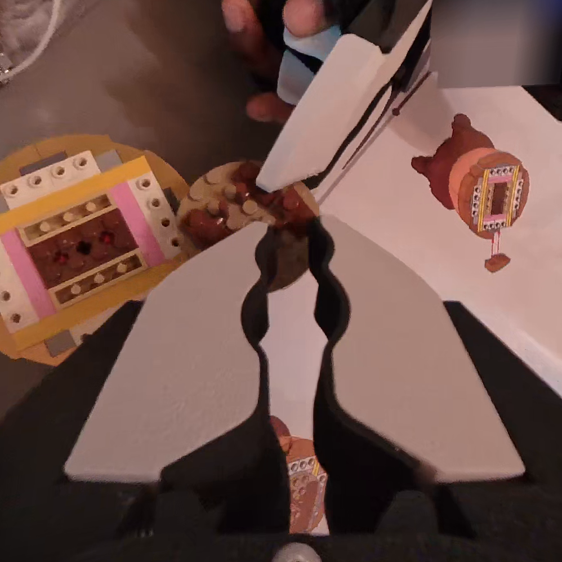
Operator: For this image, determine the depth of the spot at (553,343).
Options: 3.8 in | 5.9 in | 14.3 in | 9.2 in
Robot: 9.2 in
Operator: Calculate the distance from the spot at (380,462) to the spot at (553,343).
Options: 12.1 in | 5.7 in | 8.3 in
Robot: 8.3 in
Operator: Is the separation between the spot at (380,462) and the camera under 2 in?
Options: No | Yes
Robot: No
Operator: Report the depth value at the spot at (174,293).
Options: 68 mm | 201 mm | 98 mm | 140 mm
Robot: 98 mm
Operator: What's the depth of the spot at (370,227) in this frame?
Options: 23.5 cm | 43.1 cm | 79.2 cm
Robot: 23.5 cm
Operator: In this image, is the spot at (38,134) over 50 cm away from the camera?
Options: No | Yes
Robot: No
